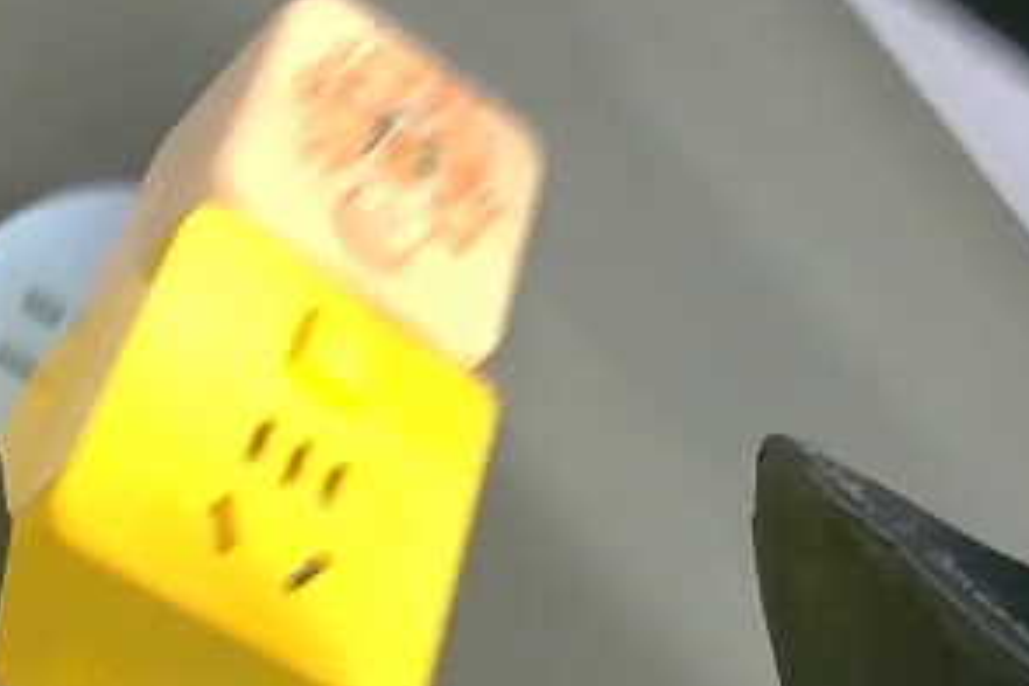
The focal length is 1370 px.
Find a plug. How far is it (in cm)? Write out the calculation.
Position in the image: (243, 453)
Endpoints: (20, 403), (446, 615)
Size in pixels = √((446 - 20)² + (615 - 403)²) = 476 px
Actual size ≈ 7.0 cm
Distance from the camera = focal length × actual size / size in pixels = 1370 × 7.0 / 476 = 20.1 cm
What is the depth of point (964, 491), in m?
0.450
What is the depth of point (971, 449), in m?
0.462
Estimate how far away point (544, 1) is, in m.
0.423
